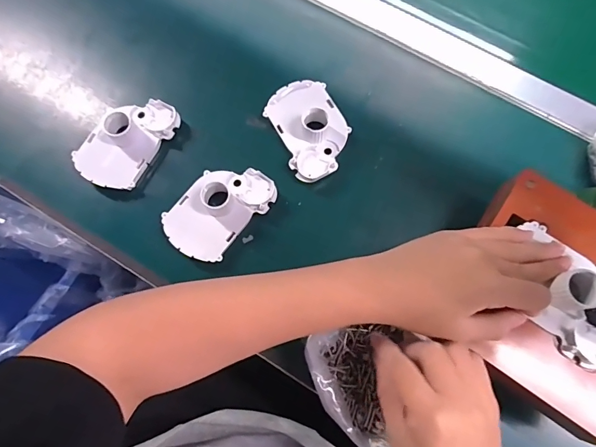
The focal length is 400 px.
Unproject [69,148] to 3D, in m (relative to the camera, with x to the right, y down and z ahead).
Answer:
(-0.228, -0.075, 0.402)

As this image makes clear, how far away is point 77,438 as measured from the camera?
0.744ft

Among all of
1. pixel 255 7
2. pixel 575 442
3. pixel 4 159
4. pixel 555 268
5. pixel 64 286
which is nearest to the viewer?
pixel 555 268

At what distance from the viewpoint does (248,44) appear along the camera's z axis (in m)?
0.434

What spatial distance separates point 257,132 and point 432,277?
0.756ft

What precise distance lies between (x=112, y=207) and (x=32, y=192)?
0.081m

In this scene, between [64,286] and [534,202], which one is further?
[64,286]

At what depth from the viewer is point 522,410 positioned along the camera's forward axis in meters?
0.357

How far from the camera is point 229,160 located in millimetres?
399

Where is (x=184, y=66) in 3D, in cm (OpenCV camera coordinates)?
(-12.3, -17.0, 43.6)

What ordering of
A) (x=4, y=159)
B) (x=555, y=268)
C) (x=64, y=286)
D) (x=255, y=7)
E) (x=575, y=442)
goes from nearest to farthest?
(x=555, y=268), (x=575, y=442), (x=4, y=159), (x=255, y=7), (x=64, y=286)

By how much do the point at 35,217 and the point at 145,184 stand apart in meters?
0.102

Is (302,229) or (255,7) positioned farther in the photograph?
(255,7)

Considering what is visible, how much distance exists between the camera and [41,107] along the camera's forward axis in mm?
416

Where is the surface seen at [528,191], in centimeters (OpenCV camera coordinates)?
(18.4, -2.6, 32.2)

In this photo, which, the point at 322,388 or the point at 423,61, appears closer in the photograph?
the point at 322,388

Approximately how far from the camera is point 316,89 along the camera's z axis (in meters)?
0.411

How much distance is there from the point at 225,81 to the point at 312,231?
0.607 feet

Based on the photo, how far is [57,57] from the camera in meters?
0.433

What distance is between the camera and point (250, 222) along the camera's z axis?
0.383 meters

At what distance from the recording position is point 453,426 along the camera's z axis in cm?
24.0

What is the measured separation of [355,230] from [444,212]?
86 millimetres

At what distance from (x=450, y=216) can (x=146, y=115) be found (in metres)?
0.313
